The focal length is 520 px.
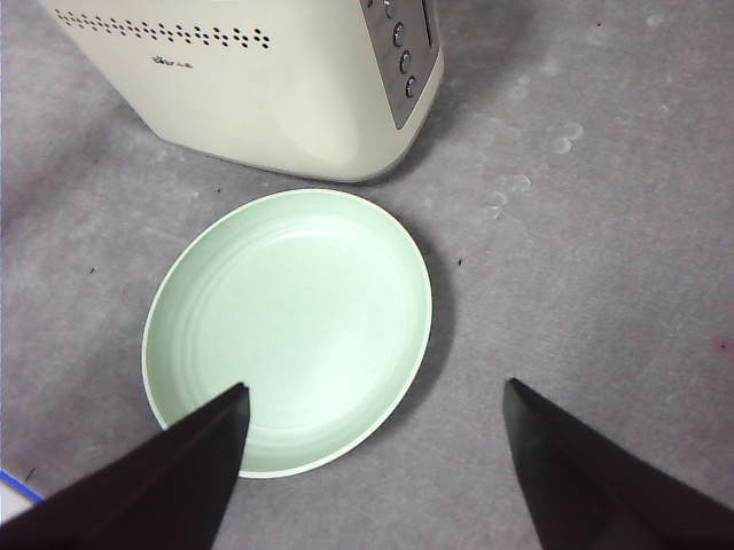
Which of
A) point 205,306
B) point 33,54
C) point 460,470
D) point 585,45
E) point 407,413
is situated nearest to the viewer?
point 460,470

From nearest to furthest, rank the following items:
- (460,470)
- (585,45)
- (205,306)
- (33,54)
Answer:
(460,470) < (205,306) < (585,45) < (33,54)

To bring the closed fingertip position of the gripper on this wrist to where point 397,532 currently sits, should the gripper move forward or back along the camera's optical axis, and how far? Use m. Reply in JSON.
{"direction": "forward", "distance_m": 0.167}

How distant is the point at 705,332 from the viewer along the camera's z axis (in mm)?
300

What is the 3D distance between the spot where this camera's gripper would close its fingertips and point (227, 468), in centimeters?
3.7

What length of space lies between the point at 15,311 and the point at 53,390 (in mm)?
92

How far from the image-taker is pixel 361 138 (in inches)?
13.62

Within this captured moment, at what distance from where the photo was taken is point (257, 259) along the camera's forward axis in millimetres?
389

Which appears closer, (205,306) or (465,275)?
(465,275)

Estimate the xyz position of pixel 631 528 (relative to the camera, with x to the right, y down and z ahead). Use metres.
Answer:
(0.035, 0.035, 0.071)

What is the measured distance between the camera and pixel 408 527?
290 mm

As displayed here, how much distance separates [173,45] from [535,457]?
31.2cm

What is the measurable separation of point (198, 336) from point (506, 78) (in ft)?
1.027

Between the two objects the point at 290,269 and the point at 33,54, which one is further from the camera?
the point at 33,54

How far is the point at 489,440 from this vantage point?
30.1cm

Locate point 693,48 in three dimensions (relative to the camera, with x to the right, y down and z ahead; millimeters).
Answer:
(241, -171, 393)

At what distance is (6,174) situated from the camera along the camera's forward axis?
51.3 centimetres

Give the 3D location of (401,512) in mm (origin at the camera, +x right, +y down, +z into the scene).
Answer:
(15, 136, 294)

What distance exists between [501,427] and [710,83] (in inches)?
11.57

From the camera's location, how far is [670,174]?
1.150ft

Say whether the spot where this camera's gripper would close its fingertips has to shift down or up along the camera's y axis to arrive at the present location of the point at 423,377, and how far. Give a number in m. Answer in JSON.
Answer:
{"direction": "down", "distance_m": 0.036}

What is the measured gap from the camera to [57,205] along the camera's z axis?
1.558ft

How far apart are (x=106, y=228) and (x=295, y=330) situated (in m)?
0.213

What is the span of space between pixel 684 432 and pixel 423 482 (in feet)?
0.473

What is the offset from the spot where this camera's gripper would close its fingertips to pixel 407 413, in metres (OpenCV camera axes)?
(0.018, 0.057, 0.196)

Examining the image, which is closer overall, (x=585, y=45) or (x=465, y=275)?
(x=465, y=275)

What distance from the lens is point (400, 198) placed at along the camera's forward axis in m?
0.393
